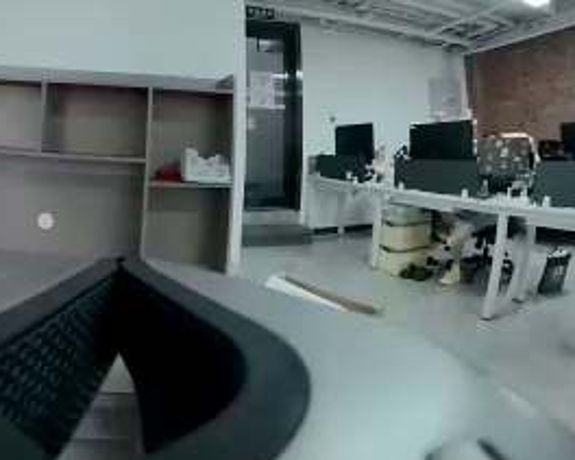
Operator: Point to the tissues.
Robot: column 203, row 171
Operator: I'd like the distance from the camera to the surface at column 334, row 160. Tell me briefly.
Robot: The surface at column 334, row 160 lies at roughly 3.81 m from the camera.
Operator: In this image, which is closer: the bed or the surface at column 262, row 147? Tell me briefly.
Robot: I don't see a bed.
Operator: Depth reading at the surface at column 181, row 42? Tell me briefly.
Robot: The z-distance from the camera to the surface at column 181, row 42 is 0.91 m.
